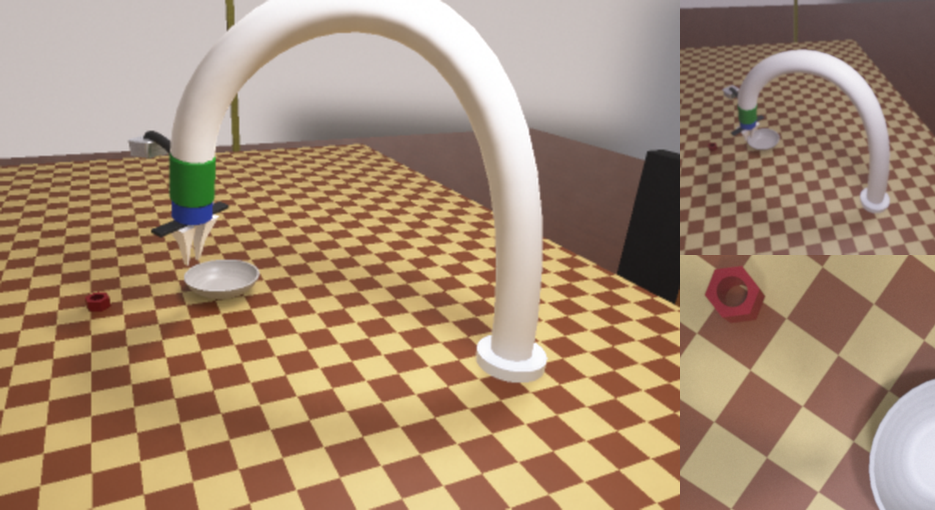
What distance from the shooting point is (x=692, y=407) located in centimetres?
24.3

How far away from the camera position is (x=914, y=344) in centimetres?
22.9

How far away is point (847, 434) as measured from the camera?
0.755ft

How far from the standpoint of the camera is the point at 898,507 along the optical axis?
0.682 ft

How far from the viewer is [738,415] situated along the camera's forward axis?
0.784 feet
